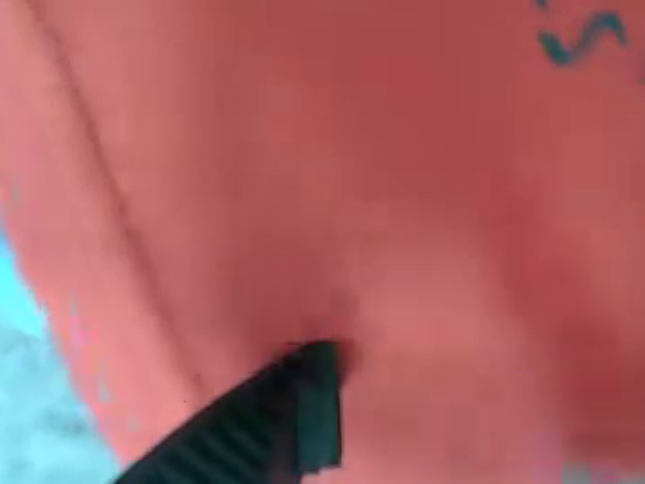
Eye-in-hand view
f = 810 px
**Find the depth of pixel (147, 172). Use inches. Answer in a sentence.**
It's about 5.0 in away.

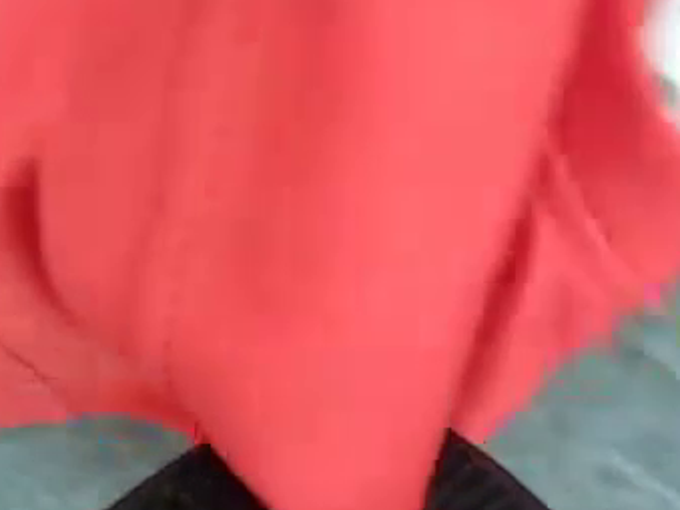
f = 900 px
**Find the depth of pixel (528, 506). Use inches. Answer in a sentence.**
It's about 4.2 in away.

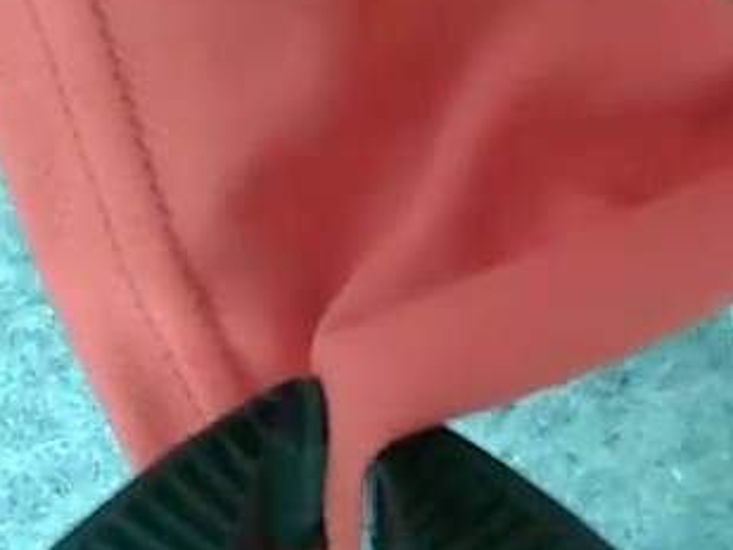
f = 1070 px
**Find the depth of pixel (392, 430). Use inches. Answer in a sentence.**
It's about 5.1 in away.

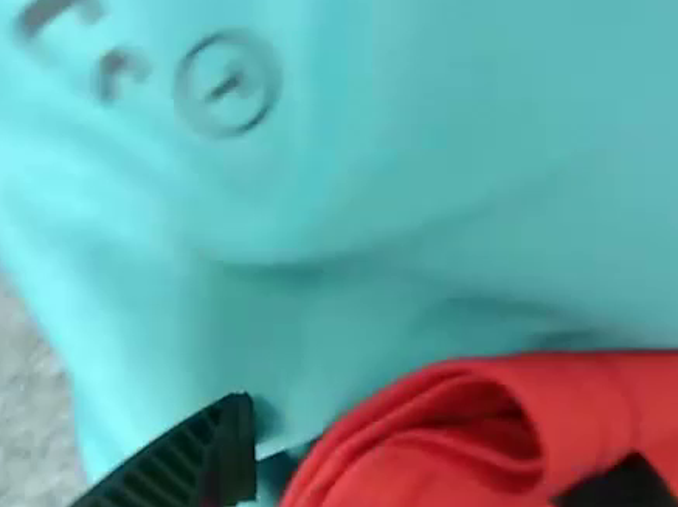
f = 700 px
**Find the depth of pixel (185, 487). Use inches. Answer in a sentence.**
It's about 3.9 in away.

